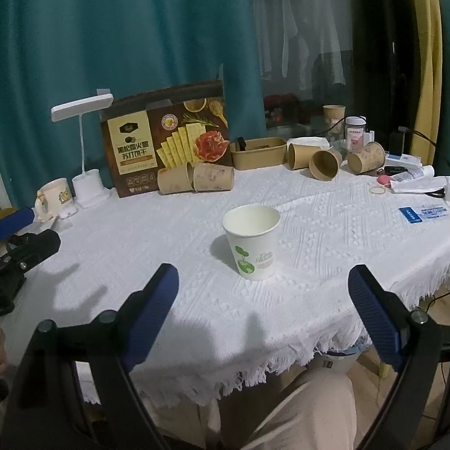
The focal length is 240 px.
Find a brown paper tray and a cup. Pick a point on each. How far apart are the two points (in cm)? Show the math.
Brown paper tray: pixel (263, 152), depth ≈ 67.3 cm
Cup: pixel (250, 226), depth ≈ 32.8 cm
Offset across the image ≈ 16.8 cm
Depth offset = 67.3 − 32.8 = 34.5 cm
Straight-line distance = √(offset across the image² + depth offset²) = √(16.8² + 34.5²) = 38.4 cm
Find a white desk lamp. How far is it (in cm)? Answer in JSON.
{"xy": [90, 192], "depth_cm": 57.4}
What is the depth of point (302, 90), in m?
1.249
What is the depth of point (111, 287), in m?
0.304
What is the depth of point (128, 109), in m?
0.509
